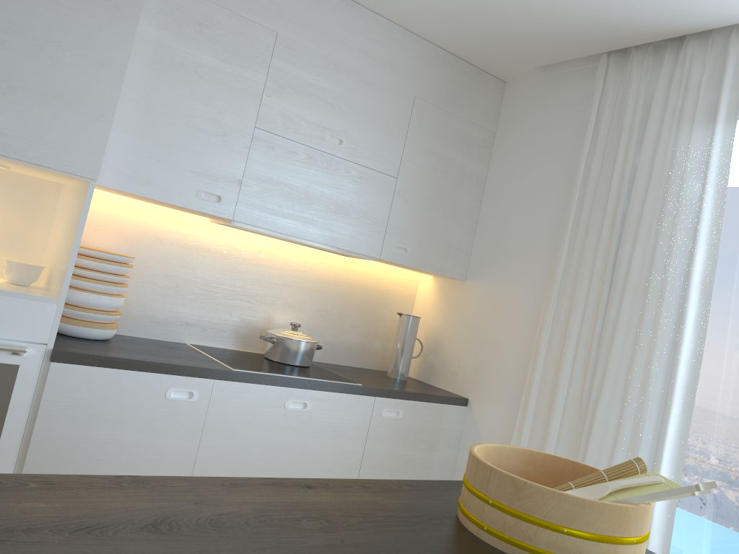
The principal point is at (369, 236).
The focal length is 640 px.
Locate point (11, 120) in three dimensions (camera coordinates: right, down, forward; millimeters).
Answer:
(-1161, -379, 2073)

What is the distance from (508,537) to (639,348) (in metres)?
1.55

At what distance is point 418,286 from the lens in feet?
12.6

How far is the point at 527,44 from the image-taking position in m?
3.08

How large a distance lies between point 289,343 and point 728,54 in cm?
225

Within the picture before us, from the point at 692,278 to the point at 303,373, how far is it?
166cm

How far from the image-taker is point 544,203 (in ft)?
10.5

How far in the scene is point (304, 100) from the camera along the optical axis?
9.51 ft

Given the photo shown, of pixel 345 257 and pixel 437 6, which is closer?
pixel 437 6

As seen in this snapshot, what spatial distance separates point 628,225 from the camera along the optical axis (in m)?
2.68

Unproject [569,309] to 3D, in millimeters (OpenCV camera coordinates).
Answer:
(898, 325, 2863)

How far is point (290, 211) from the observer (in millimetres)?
2890

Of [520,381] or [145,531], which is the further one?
[520,381]

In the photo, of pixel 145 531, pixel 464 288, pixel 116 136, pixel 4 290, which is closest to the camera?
pixel 145 531

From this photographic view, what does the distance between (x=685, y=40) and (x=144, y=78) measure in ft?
7.42

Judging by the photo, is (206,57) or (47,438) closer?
(47,438)

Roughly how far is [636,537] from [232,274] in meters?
2.32

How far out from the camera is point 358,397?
115 inches

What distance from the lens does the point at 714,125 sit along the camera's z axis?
8.21 ft

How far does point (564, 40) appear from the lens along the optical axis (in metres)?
2.95

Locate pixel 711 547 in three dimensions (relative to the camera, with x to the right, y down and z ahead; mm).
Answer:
(1243, 1132, 2323)

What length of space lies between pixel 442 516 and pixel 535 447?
1.64 metres

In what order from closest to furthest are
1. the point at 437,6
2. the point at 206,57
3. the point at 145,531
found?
the point at 145,531
the point at 206,57
the point at 437,6
